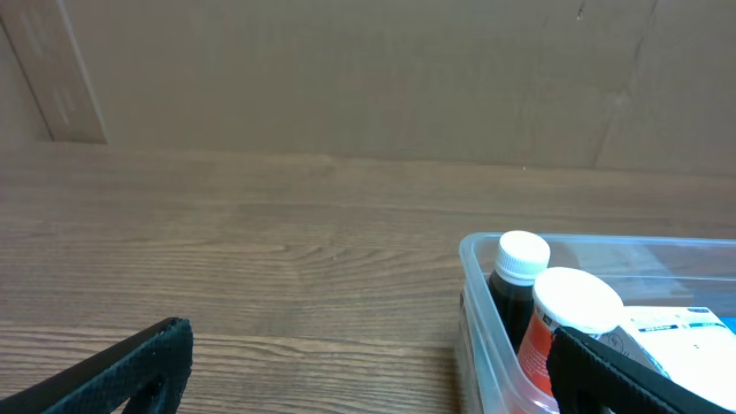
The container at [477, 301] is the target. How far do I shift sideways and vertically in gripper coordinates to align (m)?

right: 0.061 and down: 0.067

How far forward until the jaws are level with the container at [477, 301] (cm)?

9.3

